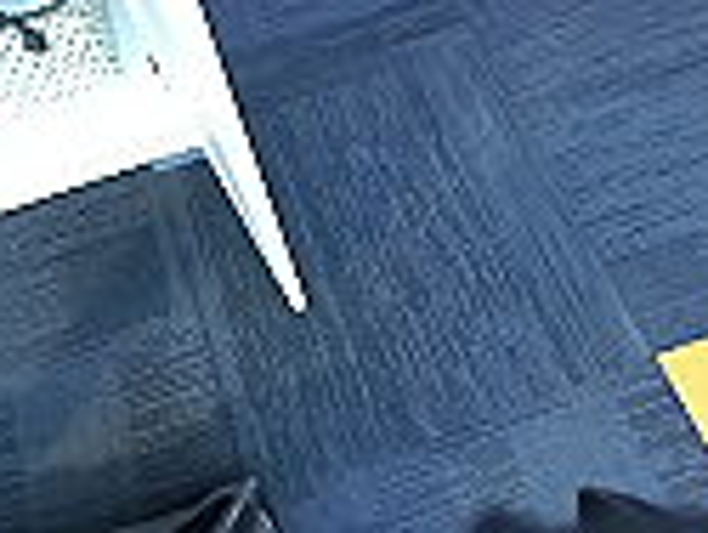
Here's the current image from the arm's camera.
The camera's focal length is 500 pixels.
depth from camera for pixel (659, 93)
34.9 in.

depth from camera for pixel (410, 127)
34.8 in.

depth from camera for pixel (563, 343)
29.5 in.

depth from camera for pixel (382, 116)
35.2 in.

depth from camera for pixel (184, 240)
32.5 in.

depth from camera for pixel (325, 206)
33.0 in.

